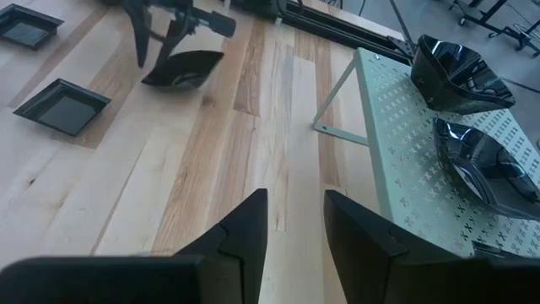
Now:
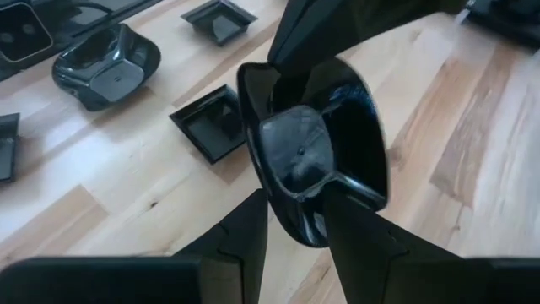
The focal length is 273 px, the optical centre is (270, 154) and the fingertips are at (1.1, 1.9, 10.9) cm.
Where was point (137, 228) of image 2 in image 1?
[23, 201]
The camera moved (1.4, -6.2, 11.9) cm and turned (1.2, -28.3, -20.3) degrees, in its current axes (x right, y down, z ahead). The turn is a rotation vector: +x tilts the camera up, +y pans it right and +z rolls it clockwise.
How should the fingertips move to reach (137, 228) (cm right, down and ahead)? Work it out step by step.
In image 1: (23, 201)
Lens distortion: small
Corrected for the turn = (23, 201) rotated by (-1.2, 28.3, 20.3) degrees = (199, 148)
Disparity in y = 148 - 228 = -80 px
Pixels from centre = 148 - 154 = -6 px
Depth = (focal length · move down - pixels from centre · move ahead) / disparity = (273 · (-6.2) - (-6) · 11.9) / (-80) = (-1692.6 - (-71.4)) / (-80) = -1621.2 / (-80) = 20.3 cm
Right of the camera = (x - centre x) · depth / focal length = (137 - 270) · 20.3 / 273 = -9.9 cm
Down from the camera = (y - centre y) · depth / focal length = (228 - 154) · 20.3 / 273 = 5.5 cm
From the fingertips = (right, down, depth) - fingertips = (-9.9, 5.5, 20.3) - (1.1, 1.9, 10.9) = (-11.0, 3.6, 9.4) cm
Between the fingers? no
